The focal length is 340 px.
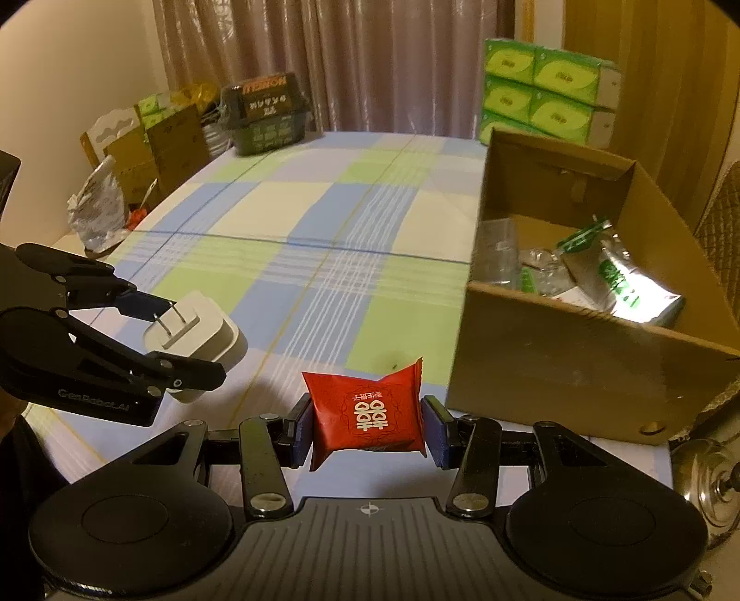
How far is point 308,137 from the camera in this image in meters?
0.736

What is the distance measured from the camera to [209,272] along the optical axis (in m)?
0.414

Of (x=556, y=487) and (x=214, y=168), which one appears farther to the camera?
(x=214, y=168)

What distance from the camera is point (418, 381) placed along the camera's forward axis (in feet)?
0.469

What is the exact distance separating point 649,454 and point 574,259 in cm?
23.2

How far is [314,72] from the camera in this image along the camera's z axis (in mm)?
1259

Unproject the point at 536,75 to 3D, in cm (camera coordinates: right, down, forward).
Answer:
(29.5, -43.0, 44.2)

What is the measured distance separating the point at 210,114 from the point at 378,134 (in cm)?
108.7

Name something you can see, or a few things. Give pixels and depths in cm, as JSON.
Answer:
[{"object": "red candy packet", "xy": [368, 412], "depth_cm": 13.1}, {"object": "dark green carton", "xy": [266, 113], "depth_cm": 61.7}, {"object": "open cardboard box", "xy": [578, 352], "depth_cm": 17.5}]

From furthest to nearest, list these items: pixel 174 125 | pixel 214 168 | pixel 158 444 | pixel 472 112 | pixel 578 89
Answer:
pixel 472 112, pixel 174 125, pixel 214 168, pixel 578 89, pixel 158 444

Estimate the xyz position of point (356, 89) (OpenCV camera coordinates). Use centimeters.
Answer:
(-5.4, -105.8, 133.8)

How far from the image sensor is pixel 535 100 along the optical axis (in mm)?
476

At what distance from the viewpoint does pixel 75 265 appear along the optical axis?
6.28 inches

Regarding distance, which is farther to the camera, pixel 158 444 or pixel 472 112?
pixel 472 112

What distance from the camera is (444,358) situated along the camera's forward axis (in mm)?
303

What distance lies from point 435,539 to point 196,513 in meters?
0.042

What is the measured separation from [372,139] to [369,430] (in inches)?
28.41

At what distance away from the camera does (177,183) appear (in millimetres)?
1173
